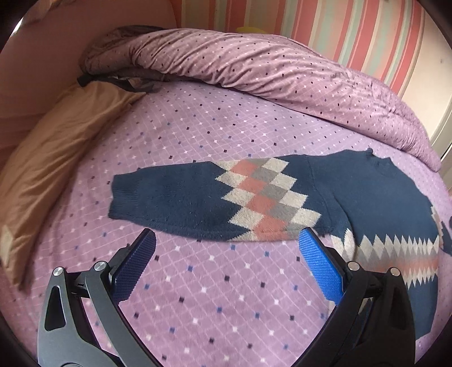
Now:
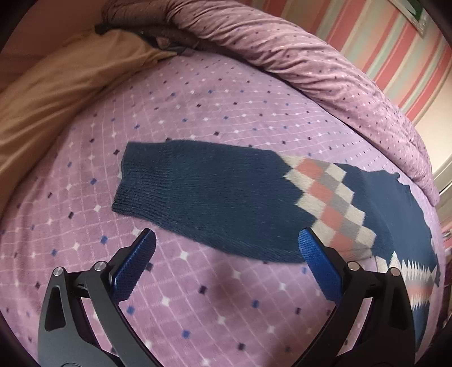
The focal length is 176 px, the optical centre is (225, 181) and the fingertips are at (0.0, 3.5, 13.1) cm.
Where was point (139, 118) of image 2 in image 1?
[120, 157]
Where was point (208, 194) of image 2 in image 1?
[159, 199]
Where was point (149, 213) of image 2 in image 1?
[128, 215]
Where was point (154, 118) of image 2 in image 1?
[129, 155]
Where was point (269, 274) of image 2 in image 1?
[201, 249]
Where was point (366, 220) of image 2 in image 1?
[308, 202]
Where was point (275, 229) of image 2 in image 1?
[199, 217]
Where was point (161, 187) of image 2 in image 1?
[134, 199]
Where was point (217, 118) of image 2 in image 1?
[173, 145]
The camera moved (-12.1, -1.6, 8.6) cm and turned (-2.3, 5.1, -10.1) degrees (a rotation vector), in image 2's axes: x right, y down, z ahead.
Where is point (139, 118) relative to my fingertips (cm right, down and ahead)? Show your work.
In image 1: (120, 157)
Lens distortion: too large to triangulate
Depth ≈ 22.8 cm
Right of the camera ≈ -12.9 cm
Down from the camera ≈ -9.3 cm
From the fingertips = (right, down, depth) - fingertips = (-12.9, -9.3, 22.8) - (0.0, 3.5, 13.1) = (-12.9, -12.8, 9.7) cm
Is that point where the fingertips would close? no
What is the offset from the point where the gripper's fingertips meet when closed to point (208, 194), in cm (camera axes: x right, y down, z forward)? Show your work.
In image 1: (159, 199)
Lens distortion: too large to triangulate
Depth ≈ 18.6 cm
Right of the camera = (x - centre x) · depth / focal length = (208 - 225) · 18.6 / 176 = -1.8 cm
Down from the camera = (y - centre y) · depth / focal length = (194 - 181) · 18.6 / 176 = 1.4 cm
From the fingertips = (right, down, depth) - fingertips = (-1.8, 1.4, 18.6) - (0.0, 3.5, 13.1) = (-1.8, -2.1, 5.5) cm
Is that point where the fingertips would close? no
